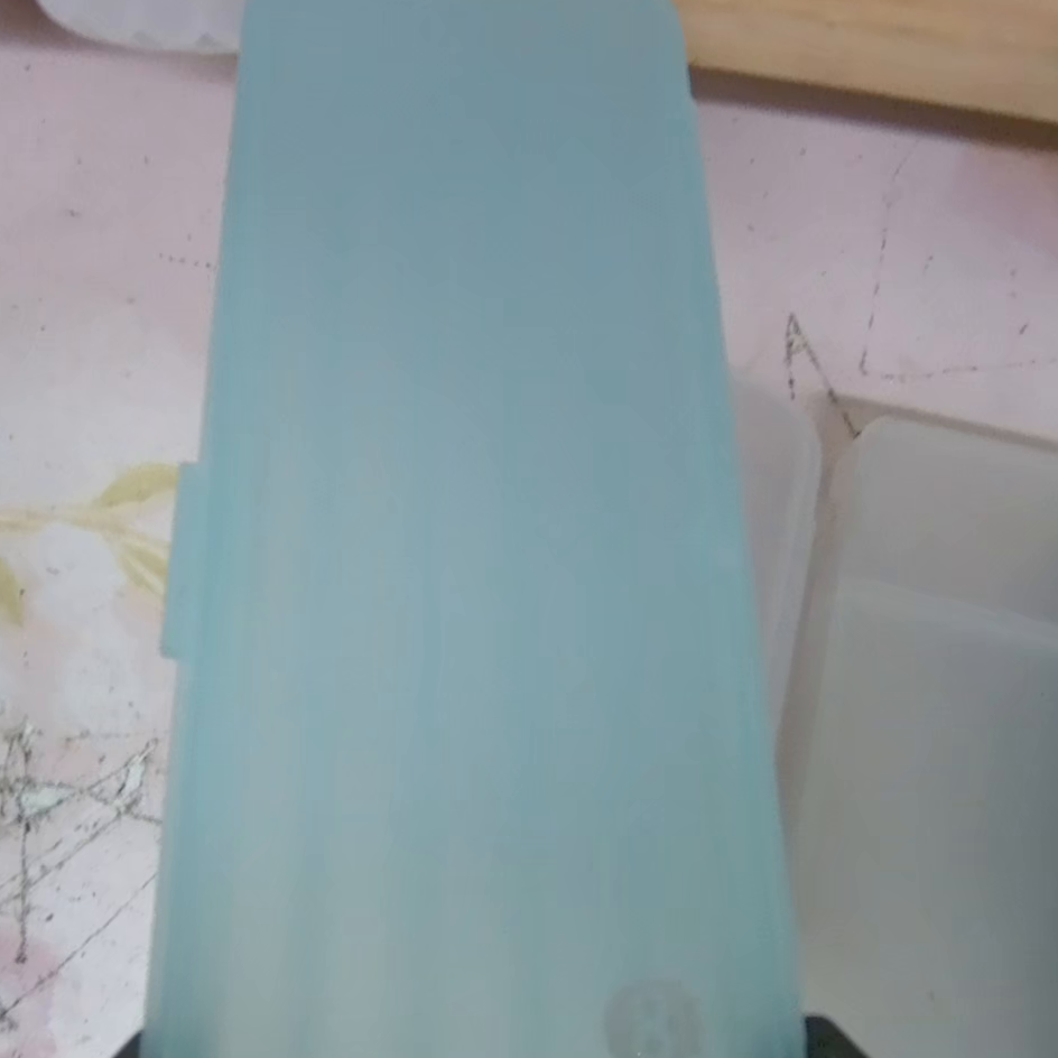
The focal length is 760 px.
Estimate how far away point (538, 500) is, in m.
0.102
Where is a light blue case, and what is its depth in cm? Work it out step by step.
Location: (471, 673)
Opposite edges: (166, 647), (758, 647)
Apparent size = 758 - 166 = 592 px
True size: about 7.5 cm
Depth = focal length * true size / apparent size = 760 * 7.5 / 592 = 9.6 cm
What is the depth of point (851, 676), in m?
0.180
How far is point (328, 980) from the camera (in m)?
0.084
